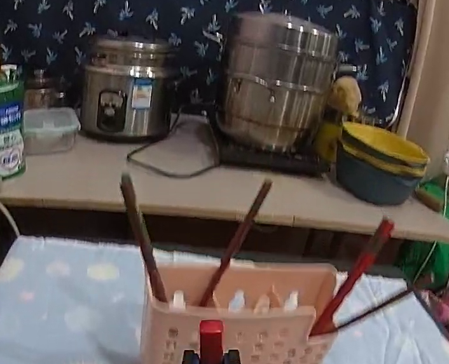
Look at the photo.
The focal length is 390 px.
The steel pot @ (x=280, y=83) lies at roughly 86 centimeters from the camera.
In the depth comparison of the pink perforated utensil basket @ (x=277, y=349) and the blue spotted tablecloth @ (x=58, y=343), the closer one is the pink perforated utensil basket.
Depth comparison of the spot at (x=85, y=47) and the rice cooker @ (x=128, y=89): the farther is the spot at (x=85, y=47).
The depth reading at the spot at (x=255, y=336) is 30 centimeters.
